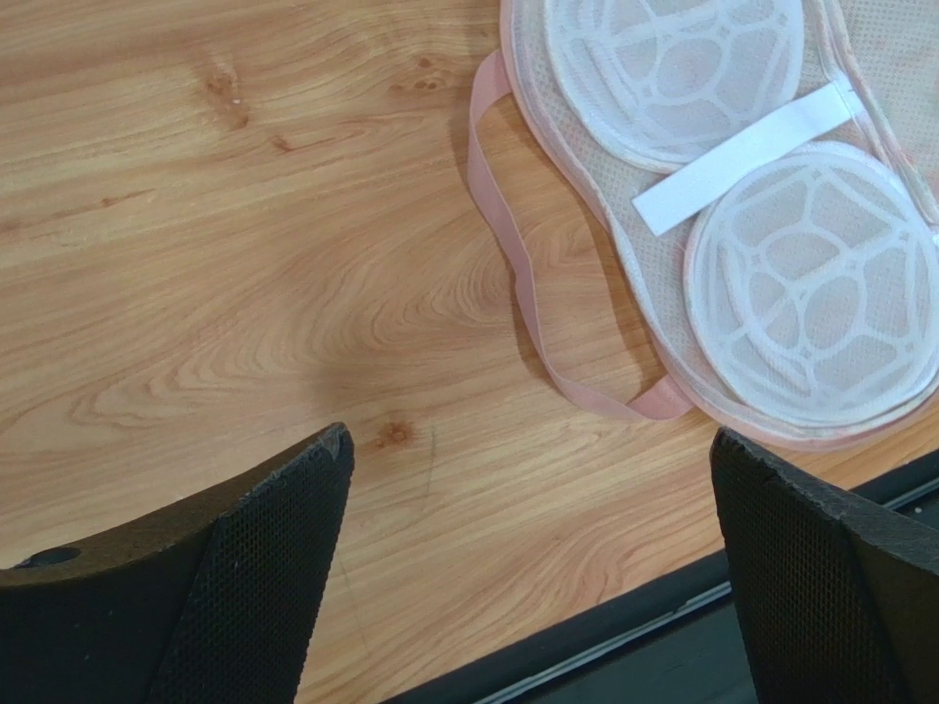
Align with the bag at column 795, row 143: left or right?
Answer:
right
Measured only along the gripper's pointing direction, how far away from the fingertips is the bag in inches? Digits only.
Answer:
9
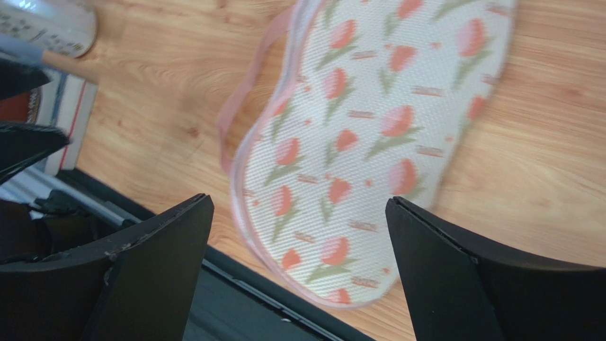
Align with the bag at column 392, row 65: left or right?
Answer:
right
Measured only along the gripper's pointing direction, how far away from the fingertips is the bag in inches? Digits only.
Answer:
6
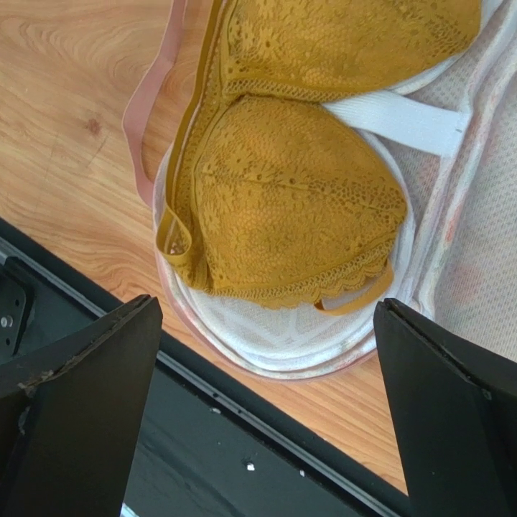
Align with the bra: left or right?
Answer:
right
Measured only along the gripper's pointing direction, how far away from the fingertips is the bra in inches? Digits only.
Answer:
3
